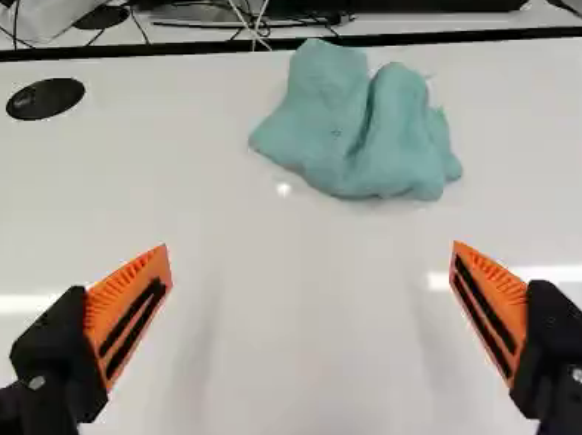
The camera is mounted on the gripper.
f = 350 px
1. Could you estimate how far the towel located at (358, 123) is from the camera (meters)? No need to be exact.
0.35 meters
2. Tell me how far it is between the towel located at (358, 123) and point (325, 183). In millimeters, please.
78 millimeters
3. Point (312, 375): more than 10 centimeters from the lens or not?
yes
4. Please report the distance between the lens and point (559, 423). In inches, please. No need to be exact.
4 inches
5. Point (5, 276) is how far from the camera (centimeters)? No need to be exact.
29 centimeters
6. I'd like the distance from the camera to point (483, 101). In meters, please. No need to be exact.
0.42 meters
